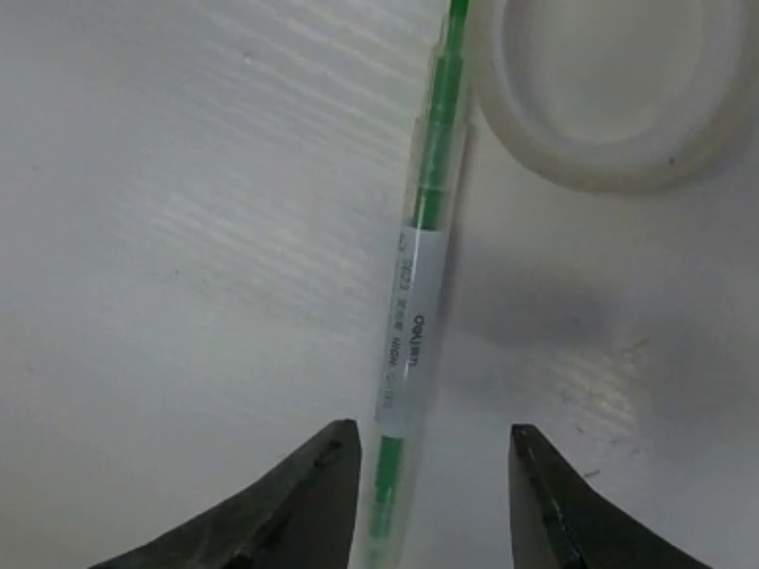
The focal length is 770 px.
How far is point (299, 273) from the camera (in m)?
0.17
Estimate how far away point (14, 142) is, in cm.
15.8
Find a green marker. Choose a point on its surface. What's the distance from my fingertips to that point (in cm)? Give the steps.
Where the fingertips would meet: pixel (430, 442), depth ≈ 14.9 cm
Green marker: pixel (410, 348), depth ≈ 17.0 cm
Ahead = object depth - fingertip depth = 17.0 - 14.9 = 2.1 cm
Right of the fingertips ≈ -0.5 cm
Down from the fingertips ≈ -1.8 cm
Total distance = sqrt(ahead^2 + right^2 + down^2) = sqrt(2.1^2 + (-0.5)^2 + (-1.8)^2) = 2.8 cm
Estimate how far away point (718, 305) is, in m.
0.16
